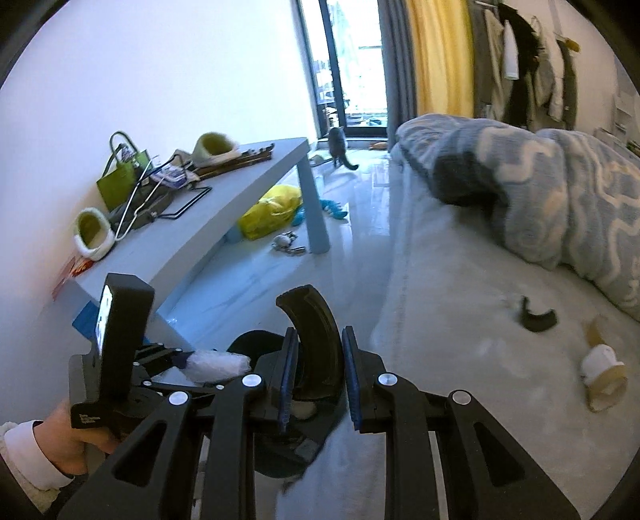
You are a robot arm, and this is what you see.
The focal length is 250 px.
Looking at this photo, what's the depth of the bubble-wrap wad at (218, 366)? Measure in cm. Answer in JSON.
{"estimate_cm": 20.6}
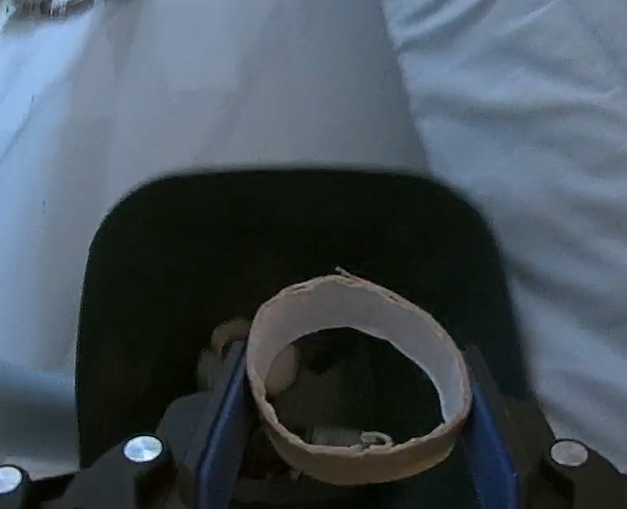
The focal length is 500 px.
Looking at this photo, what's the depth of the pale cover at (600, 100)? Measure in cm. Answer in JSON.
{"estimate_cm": 20.2}
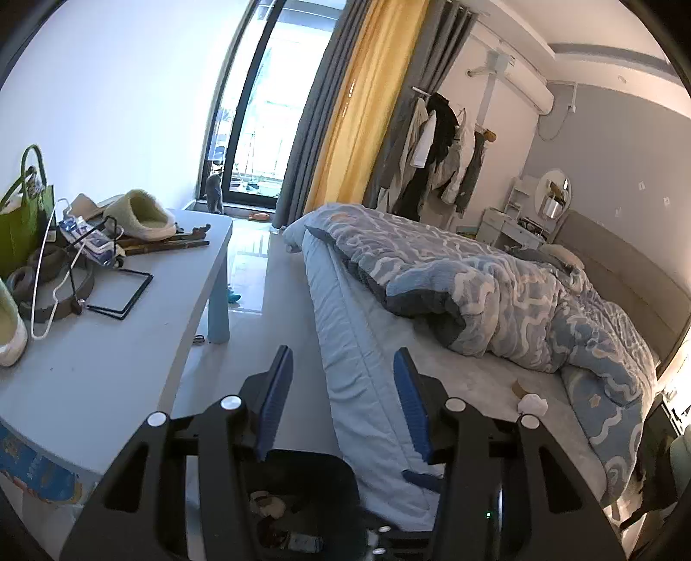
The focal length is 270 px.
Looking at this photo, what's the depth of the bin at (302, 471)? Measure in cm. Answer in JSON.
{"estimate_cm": 41.5}
